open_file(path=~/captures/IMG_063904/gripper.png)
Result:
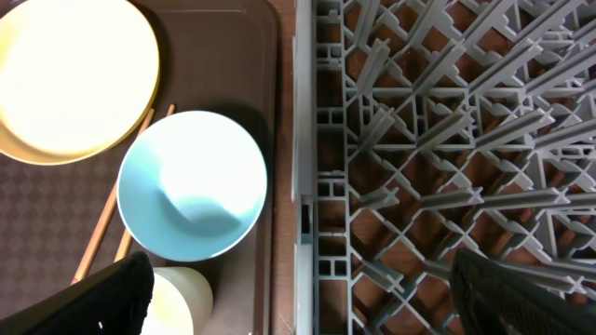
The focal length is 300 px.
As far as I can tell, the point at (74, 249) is 27 cm from the camera.
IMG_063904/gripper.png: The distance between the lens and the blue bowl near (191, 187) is 28 cm.
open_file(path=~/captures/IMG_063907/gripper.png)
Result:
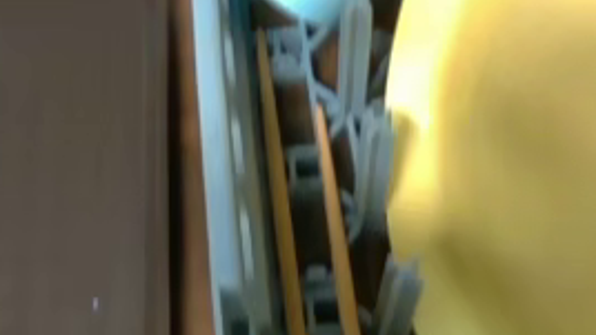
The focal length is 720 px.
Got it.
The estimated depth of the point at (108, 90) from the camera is 36 cm.
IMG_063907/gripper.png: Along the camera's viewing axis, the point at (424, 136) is 30 cm out.
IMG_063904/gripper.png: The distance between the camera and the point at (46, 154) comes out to 29 cm.
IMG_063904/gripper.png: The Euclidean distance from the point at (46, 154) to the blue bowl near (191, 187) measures 15 cm.
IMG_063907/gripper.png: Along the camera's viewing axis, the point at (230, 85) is 26 cm out.
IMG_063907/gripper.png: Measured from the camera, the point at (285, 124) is 34 cm away.
